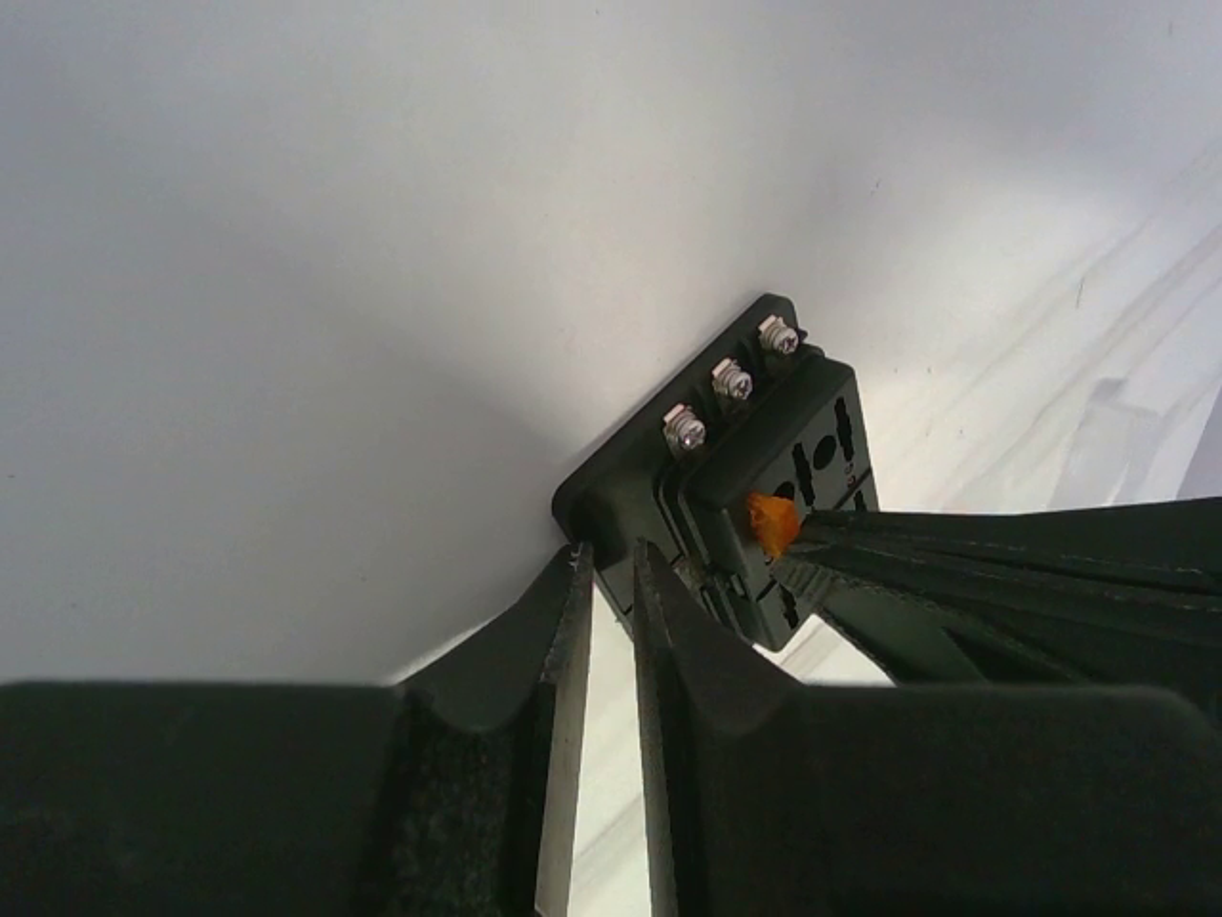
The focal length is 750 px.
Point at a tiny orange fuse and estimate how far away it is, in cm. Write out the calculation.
Location: (774, 514)
Endpoints: (766, 495), (784, 549)
Size in pixels = √((784 - 766)² + (549 - 495)²) = 57 px
True size ≈ 1.2 cm
Depth = focal length · true size / size in pixels = 750 · 1.2 / 57 = 15.8 cm
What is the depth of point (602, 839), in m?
0.206
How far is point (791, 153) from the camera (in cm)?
16.1
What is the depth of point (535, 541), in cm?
15.0
